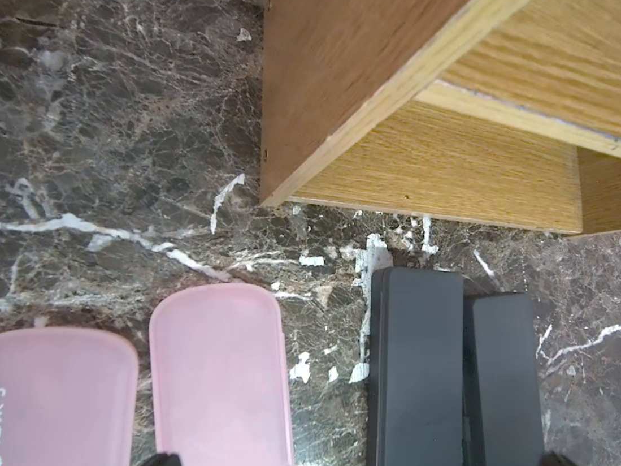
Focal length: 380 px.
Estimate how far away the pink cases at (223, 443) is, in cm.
21.0
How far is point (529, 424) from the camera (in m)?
0.32
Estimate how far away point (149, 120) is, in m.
0.23
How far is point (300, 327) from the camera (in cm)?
26.1
